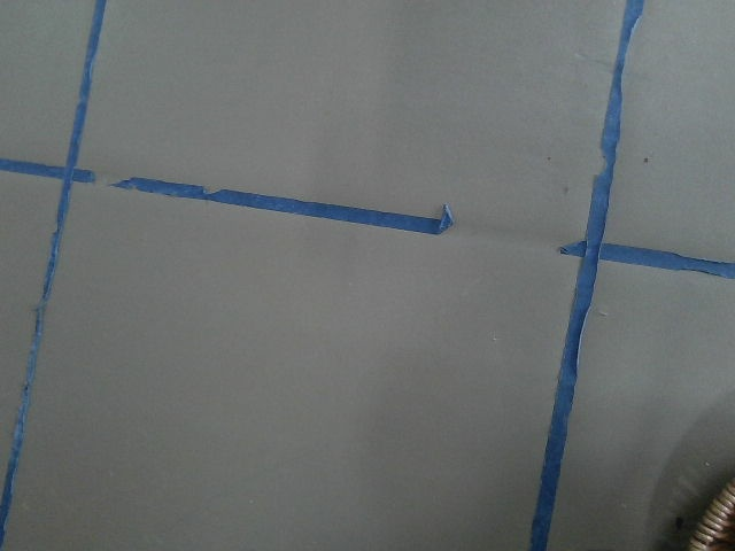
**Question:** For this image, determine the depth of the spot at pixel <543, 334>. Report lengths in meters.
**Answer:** 0.323 meters

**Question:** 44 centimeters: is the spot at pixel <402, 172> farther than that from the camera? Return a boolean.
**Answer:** false

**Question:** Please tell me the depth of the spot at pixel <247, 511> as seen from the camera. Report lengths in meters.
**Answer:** 0.367 meters

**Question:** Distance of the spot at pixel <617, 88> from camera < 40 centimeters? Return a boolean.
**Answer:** true

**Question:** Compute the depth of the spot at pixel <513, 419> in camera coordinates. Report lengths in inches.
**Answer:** 12.8 inches

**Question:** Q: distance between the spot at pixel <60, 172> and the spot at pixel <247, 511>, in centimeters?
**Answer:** 30.2 centimeters

